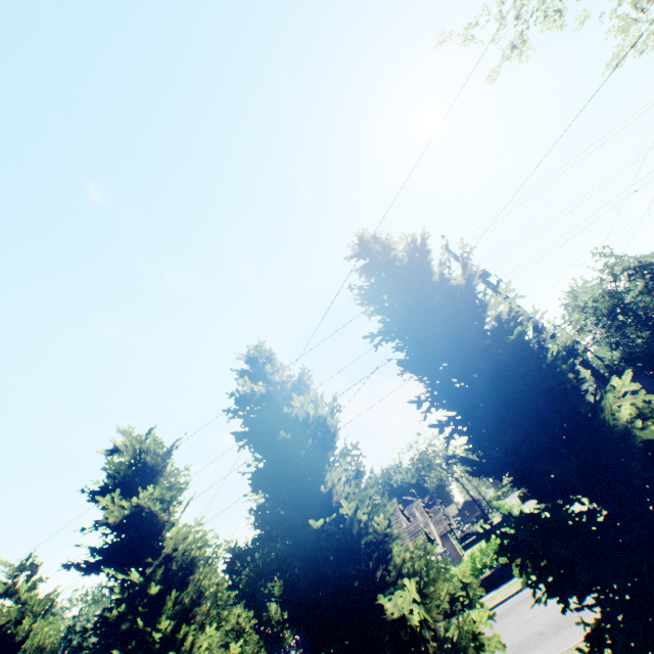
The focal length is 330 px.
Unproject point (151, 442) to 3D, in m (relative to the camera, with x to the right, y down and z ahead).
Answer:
(-6.02, 3.98, 11.23)

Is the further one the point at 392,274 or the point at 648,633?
the point at 392,274

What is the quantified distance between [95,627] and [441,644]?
8837 mm

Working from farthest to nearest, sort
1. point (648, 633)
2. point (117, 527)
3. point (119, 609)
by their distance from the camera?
point (117, 527), point (119, 609), point (648, 633)

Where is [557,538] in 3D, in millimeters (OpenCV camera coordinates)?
(4176, 3824, 5926)

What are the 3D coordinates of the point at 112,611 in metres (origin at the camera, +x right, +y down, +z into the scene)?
(-5.33, 7.09, 8.15)

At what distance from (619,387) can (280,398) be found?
8.01 meters

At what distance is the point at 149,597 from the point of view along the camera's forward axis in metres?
9.05

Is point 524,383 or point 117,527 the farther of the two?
point 117,527

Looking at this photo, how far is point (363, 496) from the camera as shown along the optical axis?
813 centimetres

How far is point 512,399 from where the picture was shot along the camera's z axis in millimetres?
6793

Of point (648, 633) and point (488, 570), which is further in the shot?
point (488, 570)

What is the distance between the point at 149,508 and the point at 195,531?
155 centimetres

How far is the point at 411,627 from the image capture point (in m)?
6.59

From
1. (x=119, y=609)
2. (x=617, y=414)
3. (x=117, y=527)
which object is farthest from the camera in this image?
(x=117, y=527)

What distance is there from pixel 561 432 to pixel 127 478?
1200 centimetres

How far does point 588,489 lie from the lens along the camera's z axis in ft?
22.5

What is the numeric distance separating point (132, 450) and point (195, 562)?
3.94 metres

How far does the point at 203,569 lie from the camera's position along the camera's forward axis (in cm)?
948

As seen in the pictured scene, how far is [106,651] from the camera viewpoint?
814cm

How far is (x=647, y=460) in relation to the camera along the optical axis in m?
6.05

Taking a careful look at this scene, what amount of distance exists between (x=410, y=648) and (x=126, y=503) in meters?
8.09

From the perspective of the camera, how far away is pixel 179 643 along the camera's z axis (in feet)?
26.7
